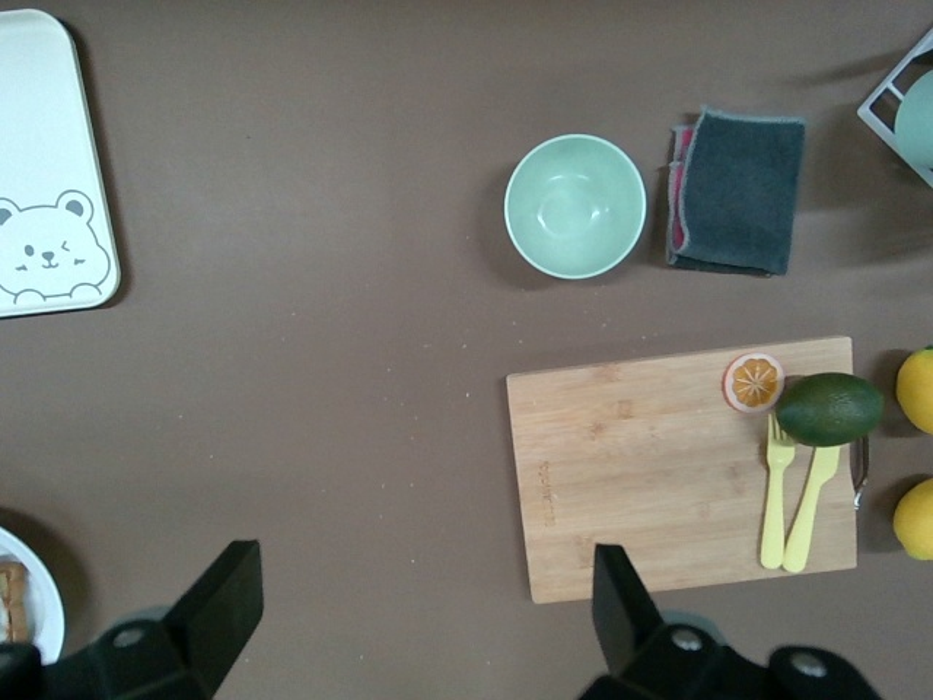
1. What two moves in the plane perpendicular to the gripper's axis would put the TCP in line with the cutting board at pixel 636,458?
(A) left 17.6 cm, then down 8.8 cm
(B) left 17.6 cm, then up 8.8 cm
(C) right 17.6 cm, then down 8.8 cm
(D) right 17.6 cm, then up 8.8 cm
C
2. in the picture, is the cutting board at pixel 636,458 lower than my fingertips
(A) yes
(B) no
B
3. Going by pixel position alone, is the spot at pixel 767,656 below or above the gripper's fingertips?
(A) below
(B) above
A
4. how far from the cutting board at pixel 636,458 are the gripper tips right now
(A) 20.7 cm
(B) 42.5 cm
B
